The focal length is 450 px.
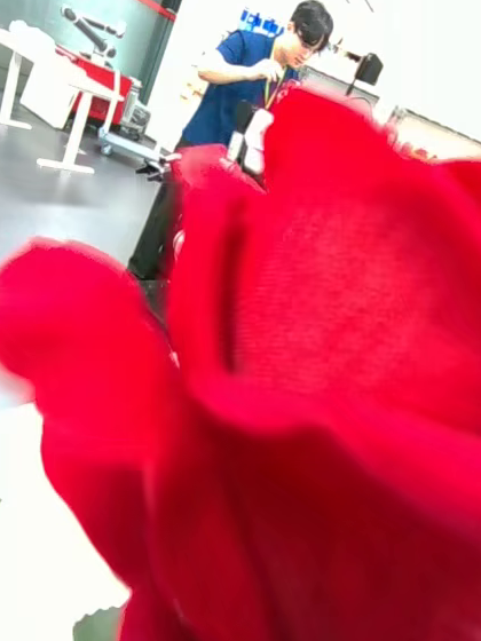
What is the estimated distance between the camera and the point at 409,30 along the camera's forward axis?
14.518 ft

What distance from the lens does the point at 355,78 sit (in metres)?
4.486

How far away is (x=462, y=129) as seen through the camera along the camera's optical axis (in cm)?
447.4

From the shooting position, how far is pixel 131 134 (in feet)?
15.729

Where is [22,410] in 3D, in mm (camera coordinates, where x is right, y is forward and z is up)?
(-296, 602, -122)

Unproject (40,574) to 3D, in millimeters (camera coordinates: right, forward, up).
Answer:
(-198, 436, -252)

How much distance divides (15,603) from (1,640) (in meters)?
0.031

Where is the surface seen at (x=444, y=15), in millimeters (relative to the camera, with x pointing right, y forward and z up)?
(1951, 4293, 2921)

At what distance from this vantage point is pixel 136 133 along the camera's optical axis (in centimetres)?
482.7

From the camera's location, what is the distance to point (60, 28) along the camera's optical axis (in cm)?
460.2

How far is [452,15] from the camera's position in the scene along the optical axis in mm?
4269

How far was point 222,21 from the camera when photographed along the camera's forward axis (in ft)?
15.621

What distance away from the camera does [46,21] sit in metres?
4.513
